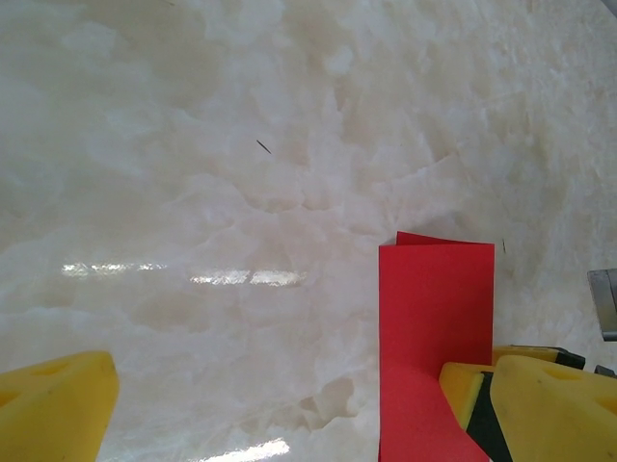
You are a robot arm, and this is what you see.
**How much space is there between your fingertips and the red paper sheet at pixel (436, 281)?
A. 26.8 inches B. 3.3 inches C. 13.3 inches D. 6.6 inches**
D

